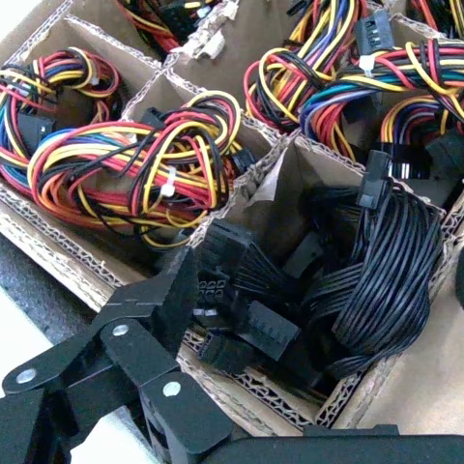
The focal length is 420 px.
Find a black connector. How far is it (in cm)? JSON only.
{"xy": [372, 28], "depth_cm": 19.2}
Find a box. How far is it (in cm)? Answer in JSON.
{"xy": [268, 411], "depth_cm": 15.8}
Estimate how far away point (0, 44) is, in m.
0.228
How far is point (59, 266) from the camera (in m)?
0.173
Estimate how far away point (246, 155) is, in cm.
19.8
